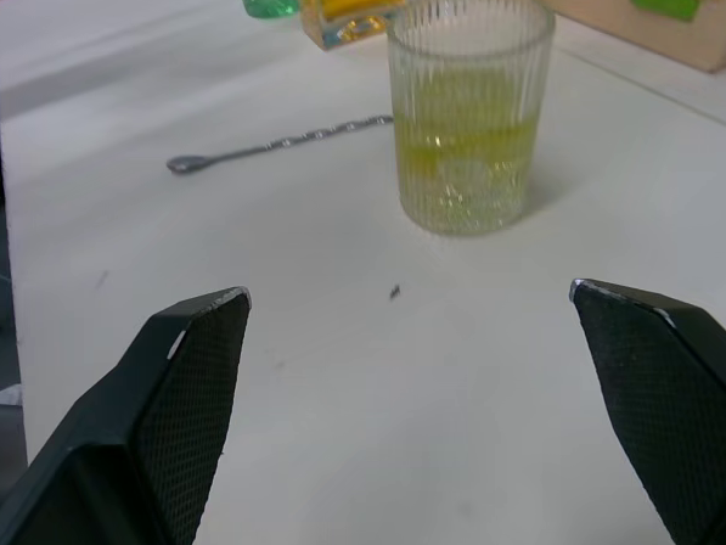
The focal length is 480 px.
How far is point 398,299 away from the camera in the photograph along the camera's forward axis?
218mm

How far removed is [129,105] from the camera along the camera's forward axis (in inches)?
14.46

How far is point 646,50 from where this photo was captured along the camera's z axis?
0.331 m

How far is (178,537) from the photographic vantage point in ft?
0.222

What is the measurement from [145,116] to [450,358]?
0.296 metres

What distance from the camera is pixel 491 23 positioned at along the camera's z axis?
21.7cm

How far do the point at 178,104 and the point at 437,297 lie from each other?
0.872 ft

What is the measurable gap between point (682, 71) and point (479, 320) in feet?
0.819

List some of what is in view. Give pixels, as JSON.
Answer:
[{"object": "glass", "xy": [468, 110]}]

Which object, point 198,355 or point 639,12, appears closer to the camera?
point 198,355

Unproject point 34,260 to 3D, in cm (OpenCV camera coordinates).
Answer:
(-17.9, -0.6, 25.7)

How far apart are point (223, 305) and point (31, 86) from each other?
442 mm

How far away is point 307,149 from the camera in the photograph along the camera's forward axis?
11.93 inches

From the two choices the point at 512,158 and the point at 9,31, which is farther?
the point at 9,31

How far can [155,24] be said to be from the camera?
46.8 cm

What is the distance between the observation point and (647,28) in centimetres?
32.1

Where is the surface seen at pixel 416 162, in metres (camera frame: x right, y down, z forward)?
(0.025, -0.052, 0.224)
